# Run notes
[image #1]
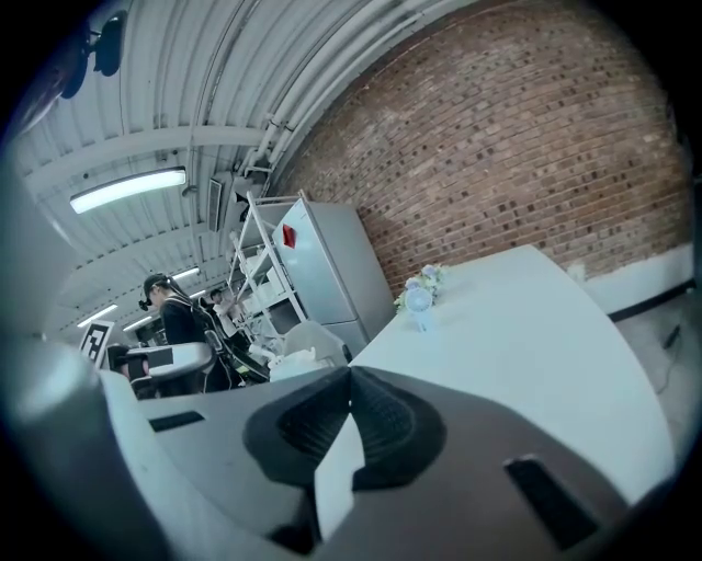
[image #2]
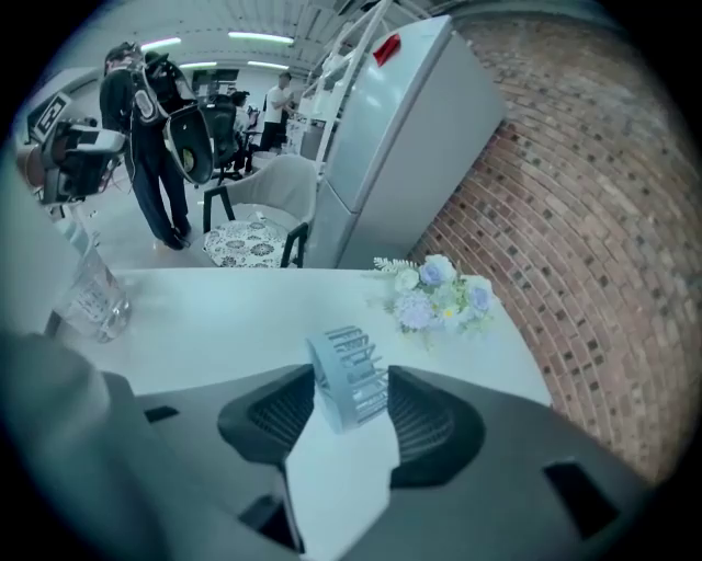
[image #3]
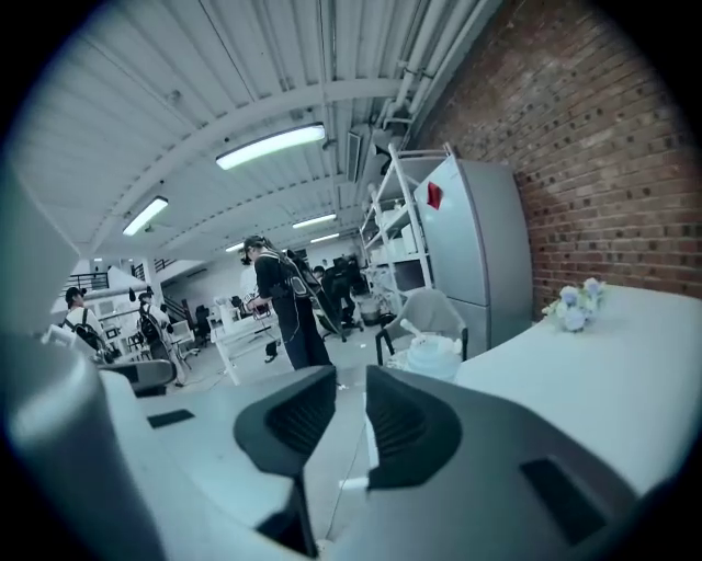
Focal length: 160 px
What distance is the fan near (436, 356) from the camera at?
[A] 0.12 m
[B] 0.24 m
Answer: [B]
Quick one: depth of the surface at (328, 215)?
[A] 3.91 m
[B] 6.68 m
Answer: [A]
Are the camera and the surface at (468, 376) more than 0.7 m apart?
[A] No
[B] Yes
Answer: [A]
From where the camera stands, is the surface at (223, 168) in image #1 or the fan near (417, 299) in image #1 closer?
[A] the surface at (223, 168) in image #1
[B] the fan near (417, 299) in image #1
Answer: [B]
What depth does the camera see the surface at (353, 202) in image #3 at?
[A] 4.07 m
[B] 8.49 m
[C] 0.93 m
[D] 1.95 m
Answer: [A]
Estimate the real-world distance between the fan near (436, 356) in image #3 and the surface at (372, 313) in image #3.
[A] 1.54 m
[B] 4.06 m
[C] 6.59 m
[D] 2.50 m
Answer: [D]
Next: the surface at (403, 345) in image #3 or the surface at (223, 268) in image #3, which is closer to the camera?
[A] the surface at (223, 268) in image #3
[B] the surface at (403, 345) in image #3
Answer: [B]
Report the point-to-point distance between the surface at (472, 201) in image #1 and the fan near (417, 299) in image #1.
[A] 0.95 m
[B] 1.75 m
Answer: [A]
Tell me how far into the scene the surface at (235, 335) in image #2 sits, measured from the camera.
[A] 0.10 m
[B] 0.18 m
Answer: [B]
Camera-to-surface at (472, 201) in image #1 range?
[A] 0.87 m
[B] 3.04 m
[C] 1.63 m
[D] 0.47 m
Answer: [A]
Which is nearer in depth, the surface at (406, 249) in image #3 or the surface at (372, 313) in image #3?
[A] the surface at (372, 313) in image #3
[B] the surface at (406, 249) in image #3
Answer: [B]
